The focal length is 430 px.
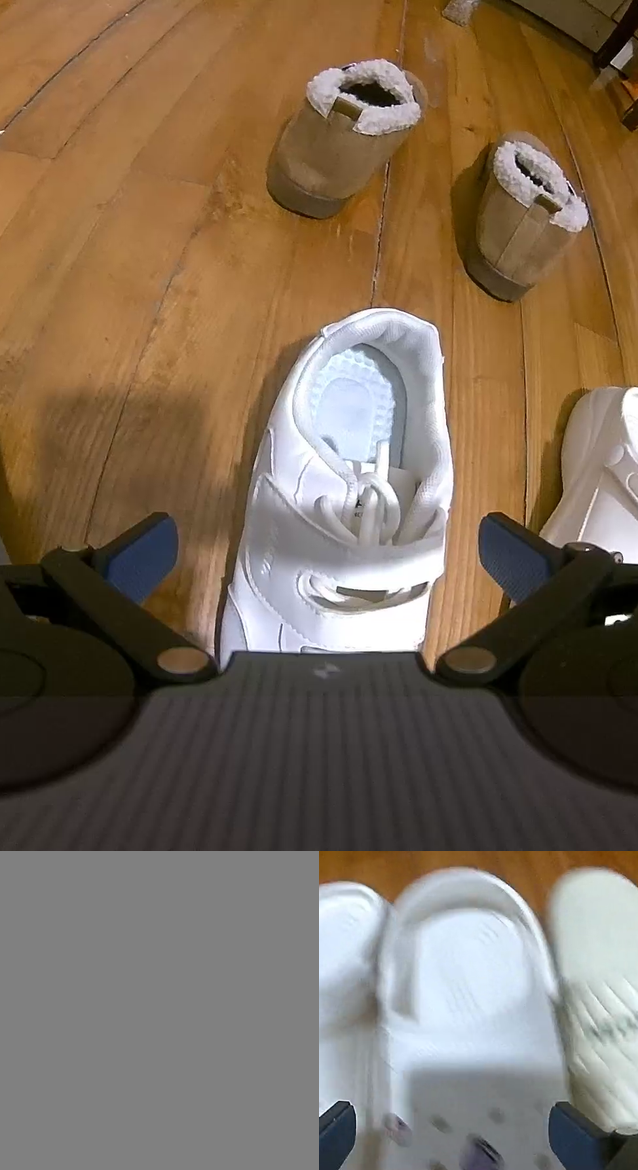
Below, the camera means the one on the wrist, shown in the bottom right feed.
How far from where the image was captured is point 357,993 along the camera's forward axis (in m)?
0.21

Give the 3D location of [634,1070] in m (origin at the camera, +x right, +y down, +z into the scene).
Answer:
(0.081, 0.031, 0.215)

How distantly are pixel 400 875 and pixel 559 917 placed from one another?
163 millimetres

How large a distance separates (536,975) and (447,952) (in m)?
0.05

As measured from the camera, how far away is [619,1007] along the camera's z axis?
0.22 m

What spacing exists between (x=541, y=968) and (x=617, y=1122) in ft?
0.30

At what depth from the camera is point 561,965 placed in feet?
0.96

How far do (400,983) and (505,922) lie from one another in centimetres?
7.0

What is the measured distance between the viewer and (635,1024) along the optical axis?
217mm

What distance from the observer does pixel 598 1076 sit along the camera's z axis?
225 mm

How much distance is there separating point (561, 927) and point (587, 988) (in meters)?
0.08

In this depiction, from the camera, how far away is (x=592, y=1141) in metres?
0.10

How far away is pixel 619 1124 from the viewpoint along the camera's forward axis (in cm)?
21.7

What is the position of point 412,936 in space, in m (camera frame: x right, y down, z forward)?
(-0.038, -0.043, 0.249)

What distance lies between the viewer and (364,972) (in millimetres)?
226

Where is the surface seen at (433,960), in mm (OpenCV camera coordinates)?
(-25, -28, 240)

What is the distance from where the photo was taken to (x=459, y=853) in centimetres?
39.5
